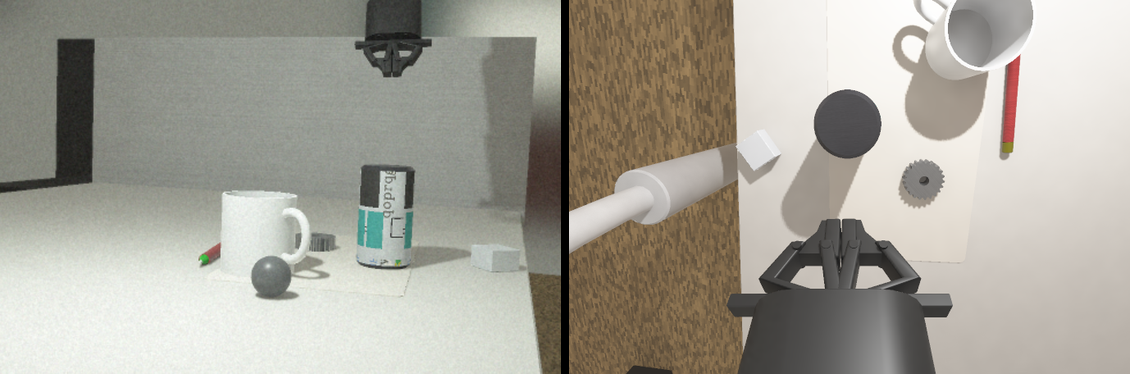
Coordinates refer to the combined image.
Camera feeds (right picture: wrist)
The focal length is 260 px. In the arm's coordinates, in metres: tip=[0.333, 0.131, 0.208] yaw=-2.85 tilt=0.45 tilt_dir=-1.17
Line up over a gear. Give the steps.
Gear: at (928, 184)
Going straight down, the gripper lands at: (856, 156)
Gap right in the picture ≈ 0.101 m
Gap up in the picture ≈ -0.038 m
Picture right, in the arm's axes = (cos(yaw), sin(yaw)) = (cos(-2.85), sin(-2.85)) = (-0.958, -0.287)
Picture up, in the arm's axes = (-sin(yaw), cos(yaw)) = (0.287, -0.958)
Move = gap right × picture right + gap up × picture up = 0.101 × (-0.958, -0.287) + (-0.038) × (0.287, -0.958) = (-0.108, 0.007) m
Goal = tip + move = (0.333, 0.131) + (-0.108, 0.007) = (0.225, 0.138) m
Length of the move = √((-0.108)² + 0.007²) = 0.108 m
Lined up to begin with (within 0.02 m)? 0.108 ≥ 0.02, so no
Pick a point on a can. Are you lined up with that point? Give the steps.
Can: at (847, 124)
Going straight down, the gripper lands at: (856, 156)
Gap right in the picture ≈ -0.003 m
Gap up in the picture ≈ 0.052 m
Picture right, in the arm's axes = (cos(yaw), sin(yaw)) = (cos(-2.85), sin(-2.85)) = (-0.958, -0.287)
Picture up, in the arm's axes = (-sin(yaw), cos(yaw)) = (0.287, -0.958)
Move = gap right × picture right + gap up × picture up = -0.003 × (-0.958, -0.287) + 0.052 × (0.287, -0.958) = (0.018, -0.049) m
Goal = tip + move = (0.333, 0.131) + (0.018, -0.049) = (0.351, 0.082) m
Length of the move = √(0.018² + (-0.049)²) = 0.052 m
Lined up (within 0.02 m)? 0.052 ≥ 0.02, so no
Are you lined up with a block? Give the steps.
Block: at (758, 149)
Going straight down, the gripper lands at: (856, 156)
Gap right in the picture ≈ -0.134 m
Gap up in the picture ≈ 0.014 m
Picture right, in the arm's axes = (cos(yaw), sin(yaw)) = (cos(-2.85), sin(-2.85)) = (-0.958, -0.287)
Picture up, in the arm's axes = (-sin(yaw), cos(yaw)) = (0.287, -0.958)
Move = gap right × picture right + gap up × picture up = -0.134 × (-0.958, -0.287) + 0.014 × (0.287, -0.958) = (0.132, 0.025) m
Goal = tip + move = (0.333, 0.131) + (0.132, 0.025) = (0.465, 0.156) m
Length of the move = √(0.132² + 0.025²) = 0.134 m
Lined up (within 0.02 m)? 0.134 ≥ 0.02, so no
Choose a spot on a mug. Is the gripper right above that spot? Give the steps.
Mug: at (977, 26)
Going straight down, the gripper lands at: (856, 156)
Gap right in the picture ≈ 0.152 m
Gap up in the picture ≈ 0.162 m
Picture right, in the arm's axes = (cos(yaw), sin(yaw)) = (cos(-2.85), sin(-2.85)) = (-0.958, -0.287)
Picture up, in the arm's axes = (-sin(yaw), cos(yaw)) = (0.287, -0.958)
Move = gap right × picture right + gap up × picture up = 0.152 × (-0.958, -0.287) + 0.162 × (0.287, -0.958) = (-0.099, -0.199) m
Goal = tip + move = (0.333, 0.131) + (-0.099, -0.199) = (0.234, -0.068) m
Length of the move = √((-0.099)² + (-0.199)²) = 0.222 m
Lined up (within 0.02 m)? 0.222 ≥ 0.02, so no
